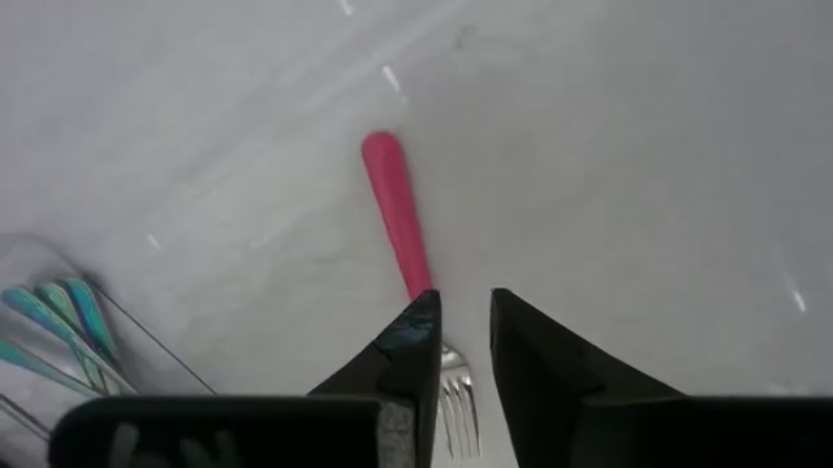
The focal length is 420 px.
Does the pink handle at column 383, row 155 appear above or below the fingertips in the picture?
above
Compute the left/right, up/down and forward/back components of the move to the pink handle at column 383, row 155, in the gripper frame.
left 2.8 cm, up 2.3 cm, forward 11.0 cm
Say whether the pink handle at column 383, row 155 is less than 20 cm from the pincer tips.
yes
